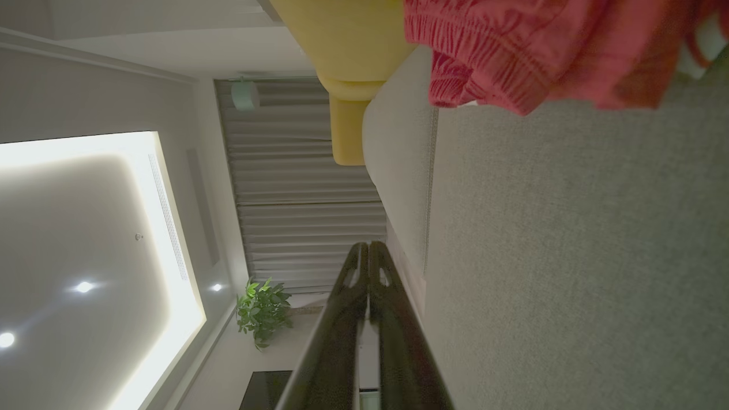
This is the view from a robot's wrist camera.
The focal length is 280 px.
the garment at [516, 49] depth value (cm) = 11.4
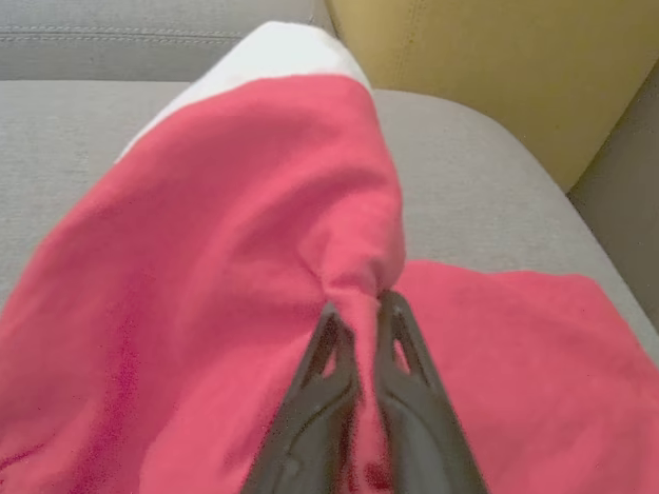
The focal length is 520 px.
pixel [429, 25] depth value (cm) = 44.5
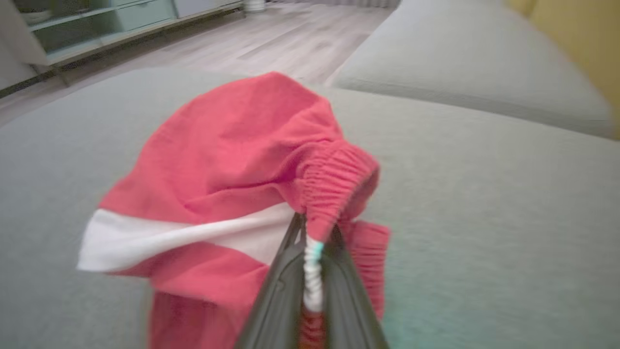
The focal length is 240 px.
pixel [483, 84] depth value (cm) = 43.2
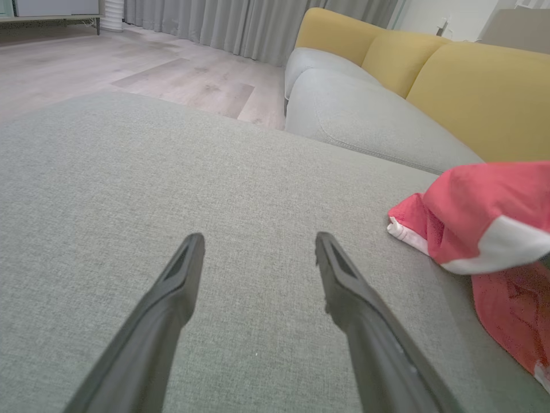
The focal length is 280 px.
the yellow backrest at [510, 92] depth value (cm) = 89.1
